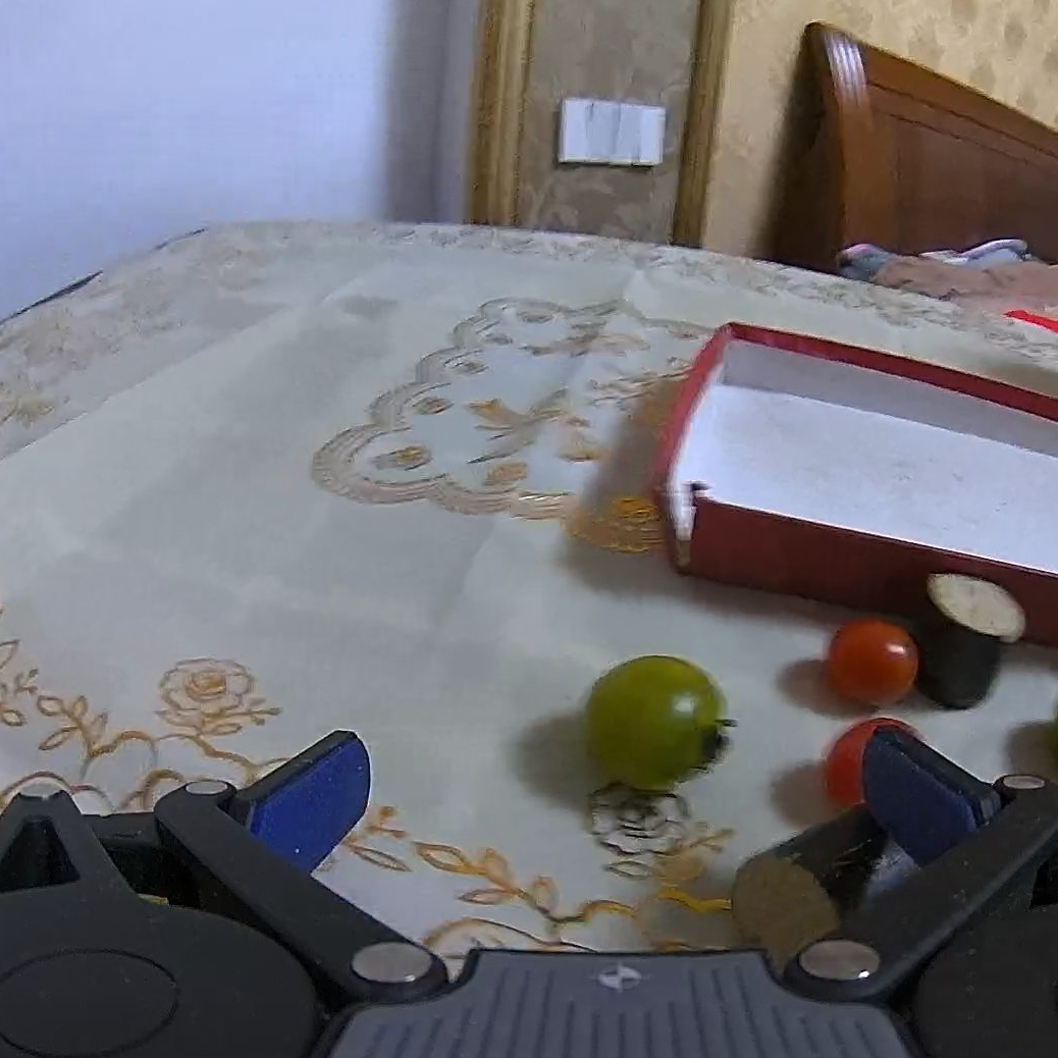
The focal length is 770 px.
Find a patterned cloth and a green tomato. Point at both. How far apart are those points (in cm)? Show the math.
Patterned cloth: pixel (218, 509), depth ~ 26.5 cm
Green tomato: pixel (653, 721), depth ~ 17.3 cm
Gap across the image ~ 17.1 cm
Depth gap = 26.5 - 17.3 = 9.2 cm
Straight-line distance = sqrt(gap across the image**2 + depth gap**2) = sqrt(17.1**2 + 9.2**2) = 19.4 cm
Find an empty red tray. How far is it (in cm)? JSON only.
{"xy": [788, 569], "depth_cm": 24.7}
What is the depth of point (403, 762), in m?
0.18
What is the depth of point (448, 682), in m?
0.21
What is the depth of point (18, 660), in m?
0.18
